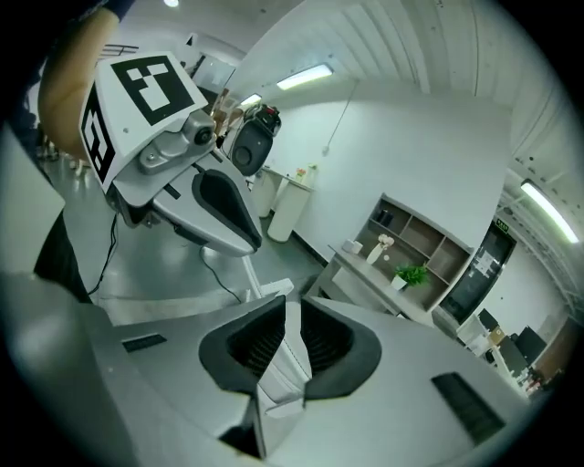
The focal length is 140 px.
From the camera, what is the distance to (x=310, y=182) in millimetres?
1832

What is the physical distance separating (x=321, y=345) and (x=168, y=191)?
0.479 ft

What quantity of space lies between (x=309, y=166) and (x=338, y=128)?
67.8 cm

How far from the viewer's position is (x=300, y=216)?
193.5 centimetres

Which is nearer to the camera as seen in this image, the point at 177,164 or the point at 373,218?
the point at 177,164

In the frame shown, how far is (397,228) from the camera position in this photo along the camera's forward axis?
106.1 cm

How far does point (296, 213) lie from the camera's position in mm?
1586

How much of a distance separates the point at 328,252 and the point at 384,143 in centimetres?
138.1

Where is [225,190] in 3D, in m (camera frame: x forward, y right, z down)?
(0.117, -0.062, -0.038)

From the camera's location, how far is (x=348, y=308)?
79 millimetres

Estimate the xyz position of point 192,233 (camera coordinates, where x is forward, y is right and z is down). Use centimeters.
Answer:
(8.4, -7.0, 0.2)

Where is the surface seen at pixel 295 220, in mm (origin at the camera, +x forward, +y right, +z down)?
(1626, 24, -132)

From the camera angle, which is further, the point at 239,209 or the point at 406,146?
the point at 406,146

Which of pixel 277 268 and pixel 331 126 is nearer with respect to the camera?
pixel 277 268

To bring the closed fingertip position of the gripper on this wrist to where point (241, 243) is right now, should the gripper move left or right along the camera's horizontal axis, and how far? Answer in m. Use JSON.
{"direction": "left", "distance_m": 0.031}

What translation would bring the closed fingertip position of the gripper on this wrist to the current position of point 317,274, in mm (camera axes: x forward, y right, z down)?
(1321, 264, 406)

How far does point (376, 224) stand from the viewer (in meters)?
1.168

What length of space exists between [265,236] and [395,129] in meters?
1.934

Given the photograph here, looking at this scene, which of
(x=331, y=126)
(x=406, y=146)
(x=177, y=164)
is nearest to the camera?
(x=177, y=164)

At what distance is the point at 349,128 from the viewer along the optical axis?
4.781 feet

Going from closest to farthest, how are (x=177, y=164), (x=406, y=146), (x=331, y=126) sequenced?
(x=177, y=164), (x=406, y=146), (x=331, y=126)

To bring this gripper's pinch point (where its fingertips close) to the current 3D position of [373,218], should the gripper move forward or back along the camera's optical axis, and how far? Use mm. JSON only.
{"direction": "forward", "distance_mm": 1093}

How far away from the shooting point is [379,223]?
111.3 cm

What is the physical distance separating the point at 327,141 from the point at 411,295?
202.6 centimetres

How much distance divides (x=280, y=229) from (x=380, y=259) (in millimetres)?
1107

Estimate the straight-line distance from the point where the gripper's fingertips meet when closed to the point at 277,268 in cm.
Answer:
118.3

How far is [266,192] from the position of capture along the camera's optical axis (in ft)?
6.101
